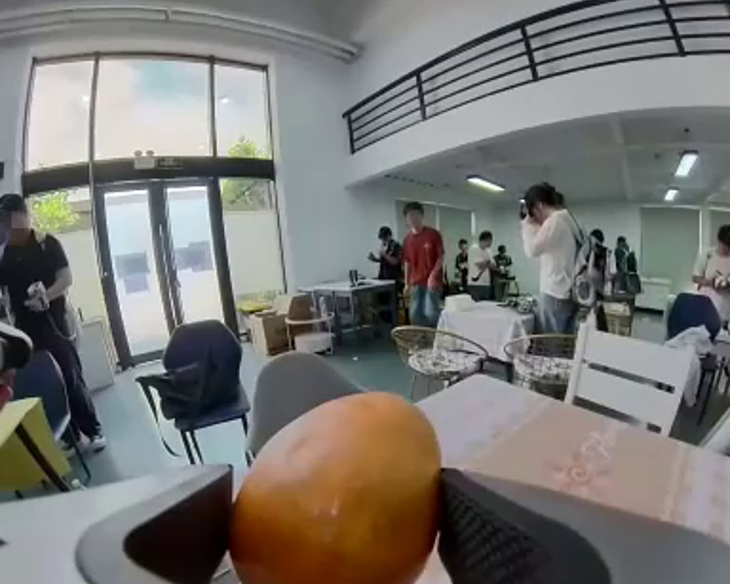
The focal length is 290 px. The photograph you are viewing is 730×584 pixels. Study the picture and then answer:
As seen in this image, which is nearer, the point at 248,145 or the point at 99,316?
the point at 99,316

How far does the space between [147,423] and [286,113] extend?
4637 mm

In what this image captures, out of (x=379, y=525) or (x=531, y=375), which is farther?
(x=531, y=375)

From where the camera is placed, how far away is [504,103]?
9.240ft

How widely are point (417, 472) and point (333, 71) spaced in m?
6.185

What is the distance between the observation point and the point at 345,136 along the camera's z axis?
488.7 cm

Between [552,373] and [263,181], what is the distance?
4.533 m

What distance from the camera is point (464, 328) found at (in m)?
2.030

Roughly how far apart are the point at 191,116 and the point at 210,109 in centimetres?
31.5

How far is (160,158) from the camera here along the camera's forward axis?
3.272m

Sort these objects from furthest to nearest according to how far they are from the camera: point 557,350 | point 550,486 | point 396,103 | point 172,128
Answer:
point 396,103, point 172,128, point 557,350, point 550,486

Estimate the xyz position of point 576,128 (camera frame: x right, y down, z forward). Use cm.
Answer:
(239.6, -191.0, 271.8)

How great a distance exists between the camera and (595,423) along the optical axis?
48.7cm

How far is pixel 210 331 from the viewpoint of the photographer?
1.471 m

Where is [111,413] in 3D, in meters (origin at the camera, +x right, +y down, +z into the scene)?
(-2.373, 1.071, 1.937)

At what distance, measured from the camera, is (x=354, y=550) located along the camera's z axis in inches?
2.12

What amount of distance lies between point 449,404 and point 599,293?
156.1cm

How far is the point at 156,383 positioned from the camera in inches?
46.25

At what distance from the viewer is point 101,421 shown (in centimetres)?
180.3

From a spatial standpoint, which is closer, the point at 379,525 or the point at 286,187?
the point at 379,525

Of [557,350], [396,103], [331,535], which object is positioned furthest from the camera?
[396,103]

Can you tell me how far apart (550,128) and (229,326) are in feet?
15.598

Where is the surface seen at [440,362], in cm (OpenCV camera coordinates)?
(44.0, 40.0, 160.5)
